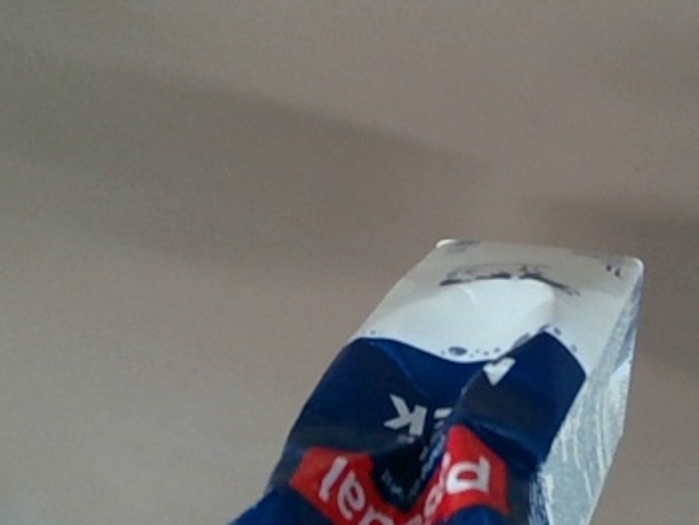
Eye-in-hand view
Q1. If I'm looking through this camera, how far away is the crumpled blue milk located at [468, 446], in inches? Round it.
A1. 6 inches

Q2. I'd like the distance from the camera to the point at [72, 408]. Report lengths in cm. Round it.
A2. 56 centimetres

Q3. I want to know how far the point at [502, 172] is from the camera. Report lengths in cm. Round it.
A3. 39 centimetres

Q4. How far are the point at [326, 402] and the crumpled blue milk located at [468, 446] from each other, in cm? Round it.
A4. 3 centimetres

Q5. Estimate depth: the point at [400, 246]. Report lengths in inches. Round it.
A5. 17 inches

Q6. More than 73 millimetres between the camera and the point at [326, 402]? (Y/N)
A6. Y

